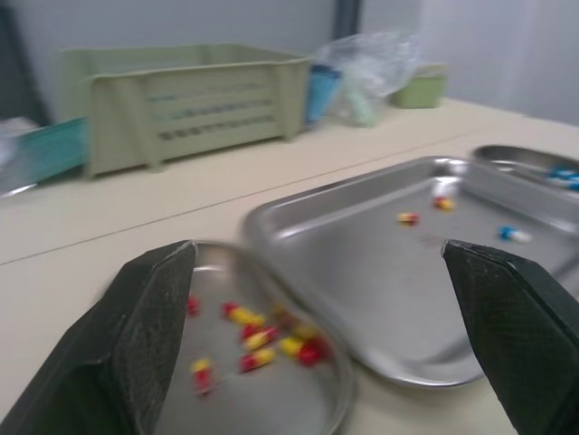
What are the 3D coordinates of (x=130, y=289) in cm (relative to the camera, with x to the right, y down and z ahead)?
(-3.1, 1.4, 6.8)

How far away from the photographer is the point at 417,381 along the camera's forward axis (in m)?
0.16

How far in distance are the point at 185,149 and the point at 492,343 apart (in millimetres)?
423

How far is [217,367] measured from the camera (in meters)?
0.19

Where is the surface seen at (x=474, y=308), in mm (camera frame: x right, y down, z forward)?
(44, 22, 86)

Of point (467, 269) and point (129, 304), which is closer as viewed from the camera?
point (129, 304)

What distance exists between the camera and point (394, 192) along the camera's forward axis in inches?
15.43

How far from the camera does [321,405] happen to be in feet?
0.56

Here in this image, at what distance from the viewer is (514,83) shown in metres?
0.93

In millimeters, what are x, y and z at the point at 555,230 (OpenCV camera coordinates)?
(250, 14, 334)

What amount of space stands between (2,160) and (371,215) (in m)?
0.40

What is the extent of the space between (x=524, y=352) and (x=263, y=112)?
1.527 ft

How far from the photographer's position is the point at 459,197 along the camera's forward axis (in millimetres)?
393

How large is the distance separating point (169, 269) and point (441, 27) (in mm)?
1002

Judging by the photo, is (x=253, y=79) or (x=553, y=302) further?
(x=253, y=79)

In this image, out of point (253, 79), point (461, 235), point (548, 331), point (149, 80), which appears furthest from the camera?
point (253, 79)

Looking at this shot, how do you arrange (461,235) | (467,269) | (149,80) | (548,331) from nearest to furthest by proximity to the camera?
1. (548,331)
2. (467,269)
3. (461,235)
4. (149,80)

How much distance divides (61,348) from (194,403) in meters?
0.14

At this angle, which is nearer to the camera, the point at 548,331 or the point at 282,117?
the point at 548,331

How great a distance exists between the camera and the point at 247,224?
0.28 meters

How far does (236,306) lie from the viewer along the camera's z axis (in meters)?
0.23

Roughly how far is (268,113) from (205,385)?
39.0 centimetres

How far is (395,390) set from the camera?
183 millimetres
